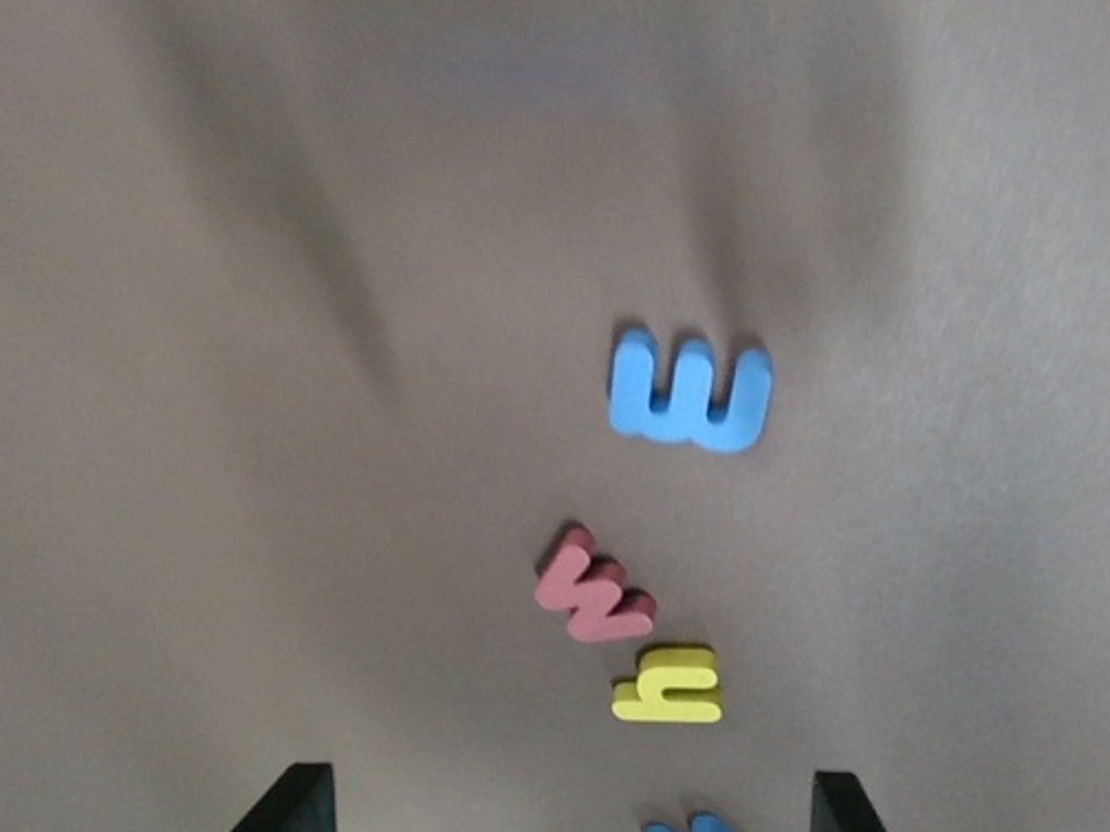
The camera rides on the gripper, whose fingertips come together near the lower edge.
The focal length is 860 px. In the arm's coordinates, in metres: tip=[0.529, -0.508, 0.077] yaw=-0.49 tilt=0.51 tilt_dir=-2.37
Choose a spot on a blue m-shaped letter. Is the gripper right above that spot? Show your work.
Blue m-shaped letter: at (681, 417)
Going straight down, the gripper lands at: (641, 552)
Offset right in the picture ≈ 0.011 m
Offset up in the picture ≈ 0.047 m
Picture right, in the arm's axes = (cos(yaw), sin(yaw)) = (cos(-0.49), sin(-0.49)) = (0.882, -0.471)
Picture up, in the arm's axes = (-sin(yaw), cos(yaw)) = (0.471, 0.882)
Move = offset right · picture right + offset up · picture up = 0.011 · (0.882, -0.471) + 0.047 · (0.471, 0.882) = (0.032, 0.036) m
Goal = tip + move = (0.529, -0.508) + (0.032, 0.036) = (0.561, -0.472) m
Distance to move = √(0.032² + 0.036²) = 0.048 m
Lined up (within 0.02 m)? 0.048 ≥ 0.02, so no
